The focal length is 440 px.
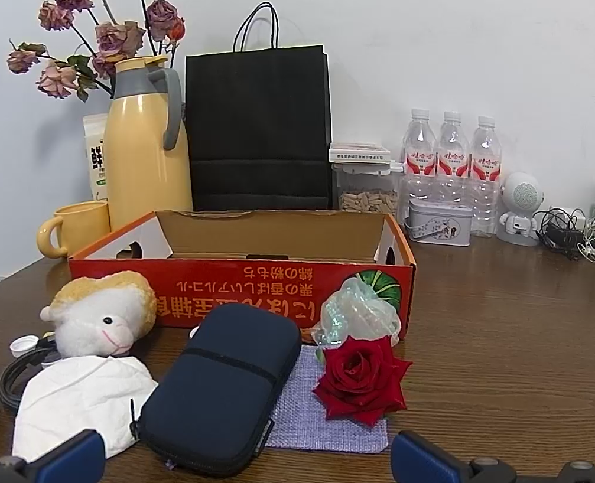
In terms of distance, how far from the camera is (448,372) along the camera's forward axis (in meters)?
0.33

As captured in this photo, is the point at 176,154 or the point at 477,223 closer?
the point at 176,154

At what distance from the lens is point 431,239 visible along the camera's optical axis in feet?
2.35

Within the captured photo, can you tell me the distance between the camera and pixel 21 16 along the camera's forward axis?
84.5 centimetres

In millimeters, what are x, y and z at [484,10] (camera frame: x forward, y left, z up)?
(719, -367, 465)

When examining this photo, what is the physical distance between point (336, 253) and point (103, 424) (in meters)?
0.41

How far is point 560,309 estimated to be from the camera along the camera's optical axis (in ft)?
1.52

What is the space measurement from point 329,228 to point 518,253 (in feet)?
1.16

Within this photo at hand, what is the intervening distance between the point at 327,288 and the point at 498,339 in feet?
0.59

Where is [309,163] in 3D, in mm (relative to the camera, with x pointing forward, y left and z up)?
(738, -22, 133)

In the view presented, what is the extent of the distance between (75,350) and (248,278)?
0.522 feet

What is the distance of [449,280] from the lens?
1.802 feet

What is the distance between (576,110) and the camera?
733mm

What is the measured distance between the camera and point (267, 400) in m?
0.25

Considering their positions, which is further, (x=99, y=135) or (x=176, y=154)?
(x=99, y=135)

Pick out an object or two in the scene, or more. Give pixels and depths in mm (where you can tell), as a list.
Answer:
- purple woven mat (326,430): 253 mm
- worktop (515,353): 364 mm
- red rose (361,379): 250 mm
- crinkly plastic wrap (358,312): 326 mm
- red cardboard box (243,258)
- navy zip case (226,394): 246 mm

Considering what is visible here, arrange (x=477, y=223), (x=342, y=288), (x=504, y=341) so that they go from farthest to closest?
1. (x=477, y=223)
2. (x=504, y=341)
3. (x=342, y=288)

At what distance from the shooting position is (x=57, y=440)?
0.713 ft
